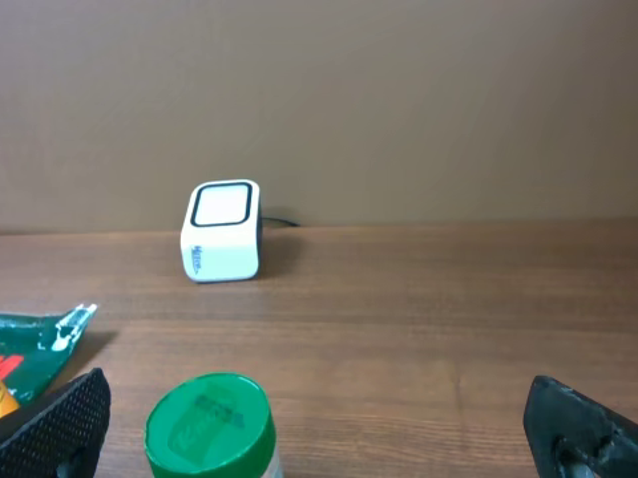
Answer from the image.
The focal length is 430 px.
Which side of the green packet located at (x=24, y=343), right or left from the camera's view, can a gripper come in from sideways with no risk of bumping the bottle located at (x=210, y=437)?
Left.
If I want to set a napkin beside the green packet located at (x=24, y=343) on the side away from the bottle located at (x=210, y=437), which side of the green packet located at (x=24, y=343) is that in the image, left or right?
Left.
